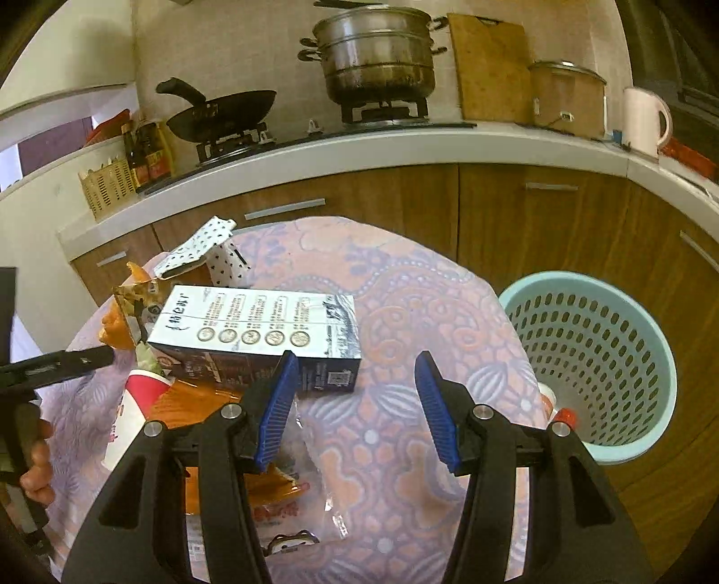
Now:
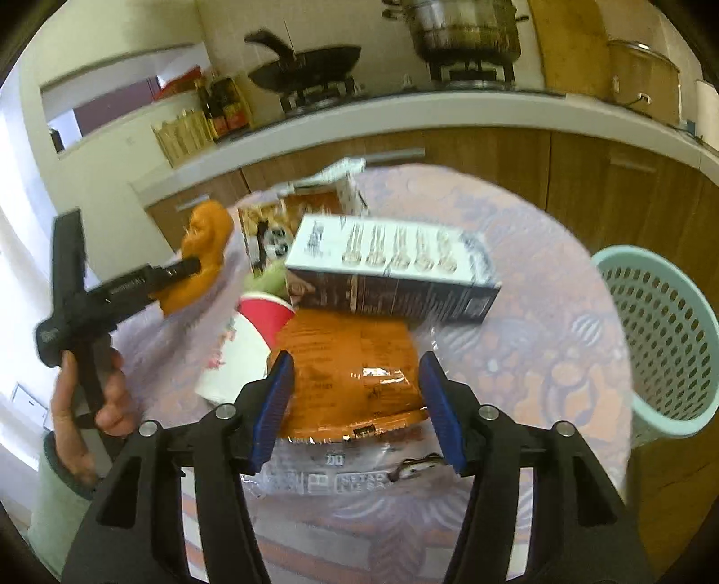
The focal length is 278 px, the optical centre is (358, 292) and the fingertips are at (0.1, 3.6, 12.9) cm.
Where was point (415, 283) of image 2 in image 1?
[264, 358]
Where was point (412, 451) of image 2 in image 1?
[287, 526]
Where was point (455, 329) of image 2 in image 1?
[331, 399]
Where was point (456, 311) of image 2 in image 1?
[318, 383]
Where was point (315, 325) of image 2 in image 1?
[181, 400]
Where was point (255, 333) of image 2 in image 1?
[136, 408]
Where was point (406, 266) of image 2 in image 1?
[257, 340]
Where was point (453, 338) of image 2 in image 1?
[329, 409]
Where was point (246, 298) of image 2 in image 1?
[130, 375]
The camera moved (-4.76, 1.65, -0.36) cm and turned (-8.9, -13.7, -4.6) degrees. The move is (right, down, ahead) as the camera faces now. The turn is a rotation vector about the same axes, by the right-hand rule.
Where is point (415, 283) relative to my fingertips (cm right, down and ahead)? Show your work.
Match in image 1: (264, 358)
Lens distortion: small
With the camera's turn undone = (264, 358) rotated by (8.9, 13.7, 4.6) degrees = (332, 307)
Disparity in x = 332 − 415 = -83 px
Pixels from centre = 332 − 358 = -26 px
Depth = (focal length × move right − pixels from centre × move ahead) / disparity = (278 × (-4.76) − (-26) × (-0.36)) / (-83) = (-1323.28 − 9.36) / (-83) = -1332.64 / (-83) = 16.1 cm
Right of the camera = (x − centre x) × depth / focal length = (415 − 358) × 16.1 / 278 = 3.3 cm
Down from the camera = (y − centre y) × depth / focal length = (283 − 292) × 16.1 / 278 = -0.5 cm
Offset = (right, down, depth) − fingertips = (3.3, -0.5, 16.1) − (0.1, 3.6, 12.9) = (3.2, -4.1, 3.2) cm
Between the fingers? no
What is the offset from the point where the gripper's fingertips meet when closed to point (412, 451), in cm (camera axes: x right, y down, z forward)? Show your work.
Match in image 1: (287, 526)
Lens distortion: too large to triangulate
Depth by eye ≈ 13.2 cm
Right of the camera ≈ 3.0 cm
Down from the camera ≈ 8.7 cm
Offset = (right, down, depth) − fingertips = (3.0, 8.7, 13.2) − (0.1, 3.6, 12.9) = (2.9, 5.1, 0.3) cm
Between the fingers? no
